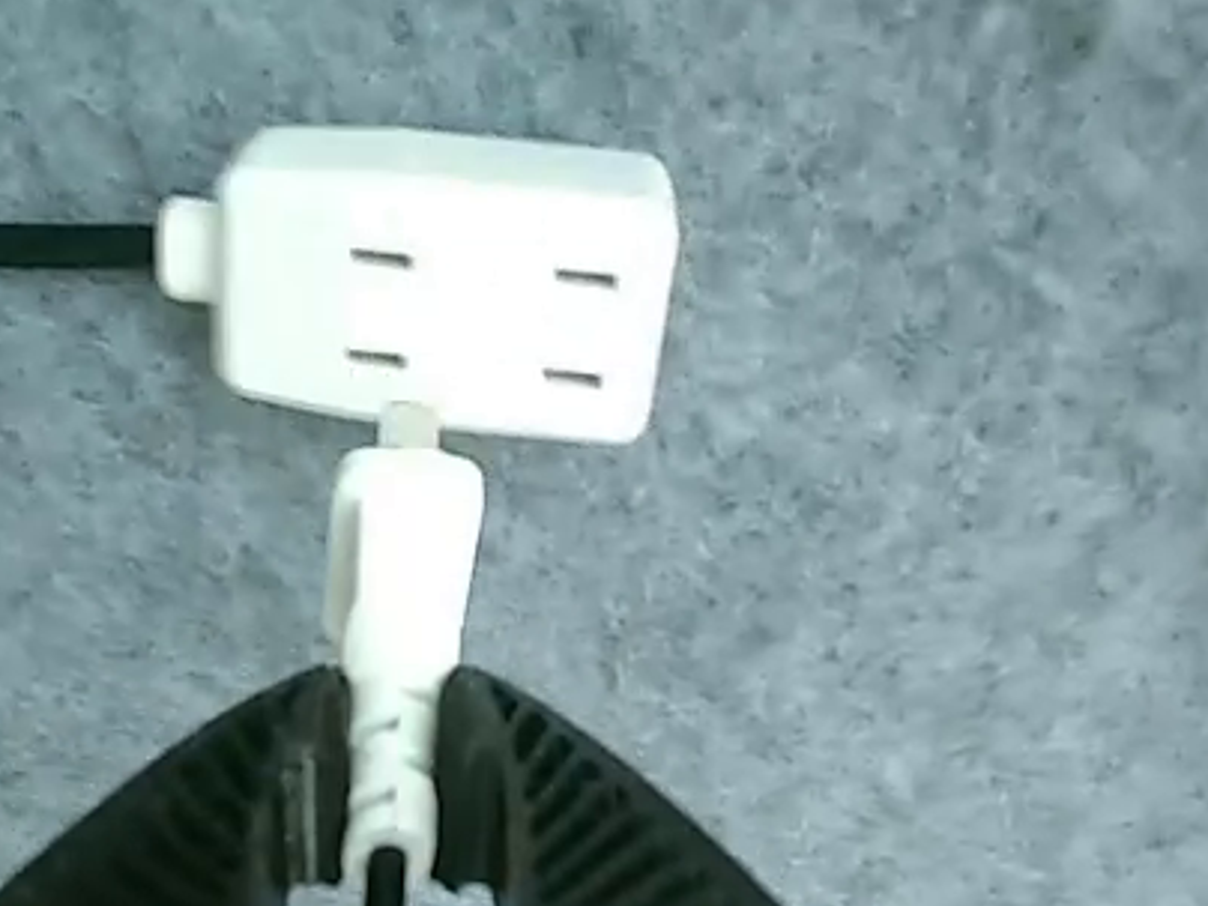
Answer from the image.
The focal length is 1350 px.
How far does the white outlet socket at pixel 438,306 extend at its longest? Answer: 6.2 centimeters.
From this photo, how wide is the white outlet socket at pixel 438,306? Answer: 3.2 centimeters.
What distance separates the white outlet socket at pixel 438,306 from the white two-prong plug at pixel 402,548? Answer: 4.0 centimeters.
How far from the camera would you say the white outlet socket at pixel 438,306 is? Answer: 16.2 centimeters.
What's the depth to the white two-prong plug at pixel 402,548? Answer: 13.3 centimeters.
